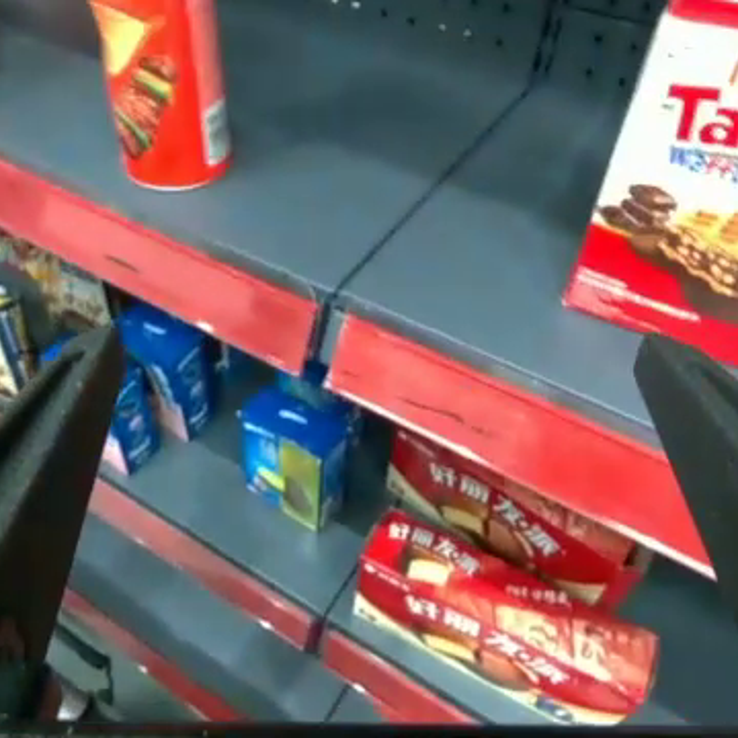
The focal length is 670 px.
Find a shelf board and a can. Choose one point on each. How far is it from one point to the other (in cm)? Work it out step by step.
Shelf board: pixel (497, 370), depth ≈ 31.1 cm
Can: pixel (156, 31), depth ≈ 33.1 cm
Gap across the image ≈ 23.4 cm
Depth gap = 33.1 - 31.1 = 2.0 cm
Straight-line distance = sqrt(gap across the image^2 + depth gap^2) = sqrt(23.4^2 + 2.0^2) = 23.5 cm
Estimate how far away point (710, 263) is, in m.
0.283
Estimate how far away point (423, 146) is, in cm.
43.8
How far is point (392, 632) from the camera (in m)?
0.632
